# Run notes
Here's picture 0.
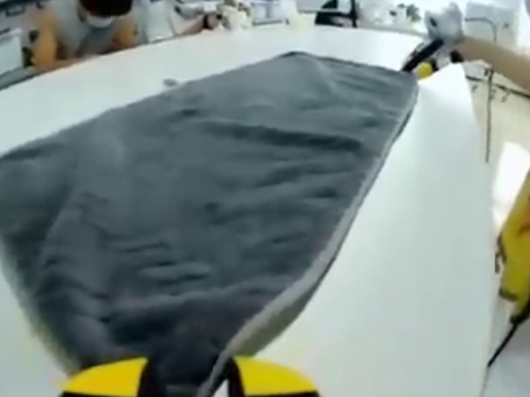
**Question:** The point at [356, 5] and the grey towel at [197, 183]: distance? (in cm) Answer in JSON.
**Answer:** {"estimate_cm": 240.7}

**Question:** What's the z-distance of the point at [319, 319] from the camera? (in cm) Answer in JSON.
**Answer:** {"estimate_cm": 14.3}

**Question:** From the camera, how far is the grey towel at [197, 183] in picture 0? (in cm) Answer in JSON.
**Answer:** {"estimate_cm": 23.2}

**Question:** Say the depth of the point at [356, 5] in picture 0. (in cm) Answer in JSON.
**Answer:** {"estimate_cm": 207.9}

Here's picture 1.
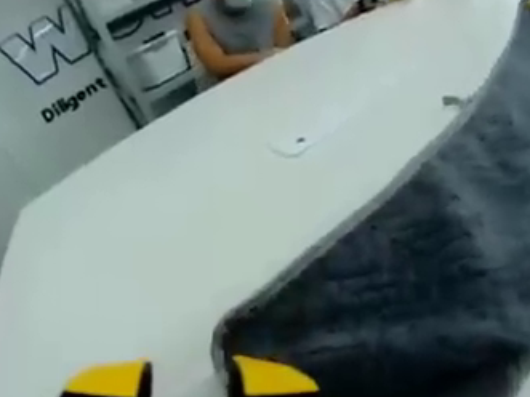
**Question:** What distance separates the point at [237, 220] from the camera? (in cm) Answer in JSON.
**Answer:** {"estimate_cm": 33.3}

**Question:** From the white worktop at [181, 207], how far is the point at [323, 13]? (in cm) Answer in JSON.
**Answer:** {"estimate_cm": 185.4}

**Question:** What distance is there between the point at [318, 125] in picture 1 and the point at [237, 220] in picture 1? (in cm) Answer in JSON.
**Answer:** {"estimate_cm": 19.6}

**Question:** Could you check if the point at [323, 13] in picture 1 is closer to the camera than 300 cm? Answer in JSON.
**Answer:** {"estimate": true}

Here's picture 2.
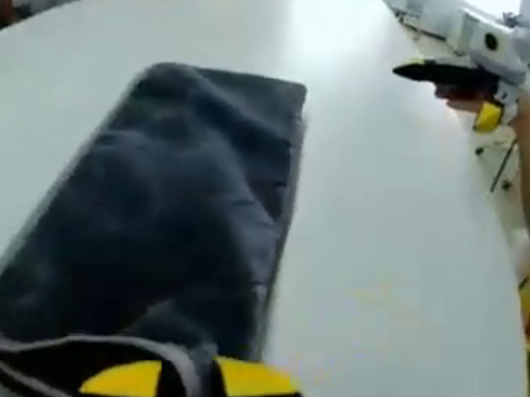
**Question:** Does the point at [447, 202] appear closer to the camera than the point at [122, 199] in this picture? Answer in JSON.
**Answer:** {"estimate": false}

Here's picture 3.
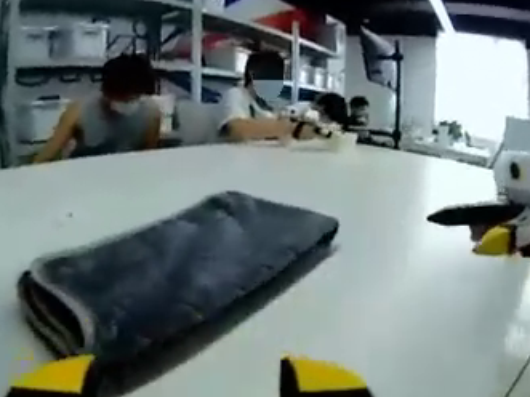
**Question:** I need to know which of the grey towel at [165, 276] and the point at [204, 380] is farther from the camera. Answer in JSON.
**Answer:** {"estimate": "grey towel at [165, 276]"}

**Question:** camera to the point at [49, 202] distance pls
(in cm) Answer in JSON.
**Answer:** {"estimate_cm": 56.5}

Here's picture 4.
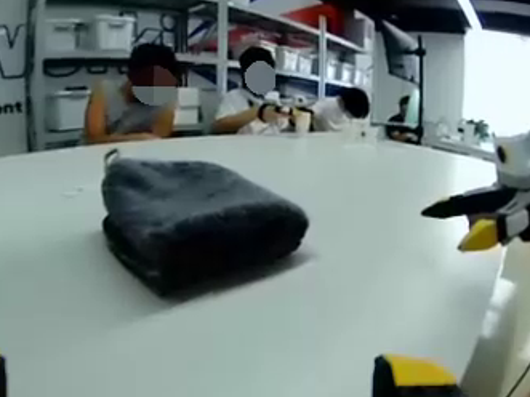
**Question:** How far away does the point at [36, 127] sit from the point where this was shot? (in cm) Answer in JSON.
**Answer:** {"estimate_cm": 201.8}

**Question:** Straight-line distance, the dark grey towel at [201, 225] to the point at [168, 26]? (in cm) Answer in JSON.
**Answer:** {"estimate_cm": 313.7}

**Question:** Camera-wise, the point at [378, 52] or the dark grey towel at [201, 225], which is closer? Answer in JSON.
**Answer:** {"estimate": "dark grey towel at [201, 225]"}

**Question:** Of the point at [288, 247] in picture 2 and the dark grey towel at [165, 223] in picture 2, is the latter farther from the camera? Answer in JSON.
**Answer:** {"estimate": false}

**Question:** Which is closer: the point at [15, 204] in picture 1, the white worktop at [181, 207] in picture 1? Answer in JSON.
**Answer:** {"estimate": "white worktop at [181, 207] in picture 1"}

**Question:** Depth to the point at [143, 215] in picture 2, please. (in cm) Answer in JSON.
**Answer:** {"estimate_cm": 20.8}

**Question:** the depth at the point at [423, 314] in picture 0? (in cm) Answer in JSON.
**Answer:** {"estimate_cm": 14.1}

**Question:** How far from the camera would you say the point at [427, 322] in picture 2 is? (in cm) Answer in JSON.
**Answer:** {"estimate_cm": 21.2}

